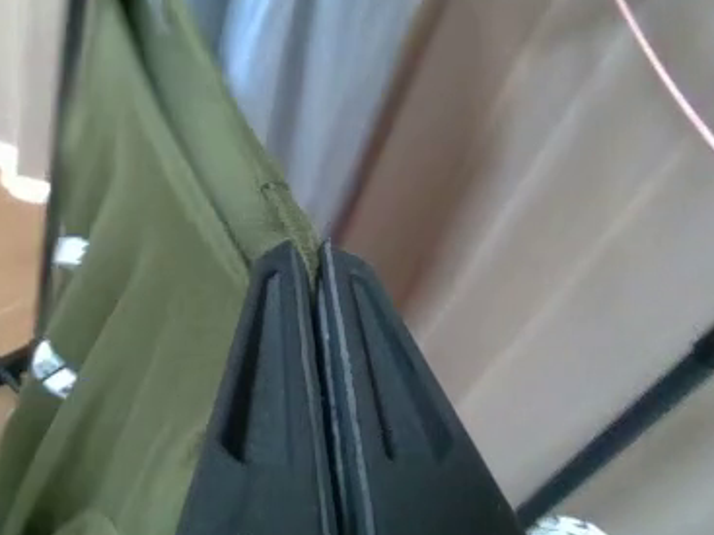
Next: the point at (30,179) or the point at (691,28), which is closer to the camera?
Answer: the point at (691,28)
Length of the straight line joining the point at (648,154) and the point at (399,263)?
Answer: 33.3 cm
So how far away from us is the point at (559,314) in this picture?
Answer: 81.0 cm
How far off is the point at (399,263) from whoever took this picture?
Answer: 89.5 cm
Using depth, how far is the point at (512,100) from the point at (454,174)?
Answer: 11.4 cm
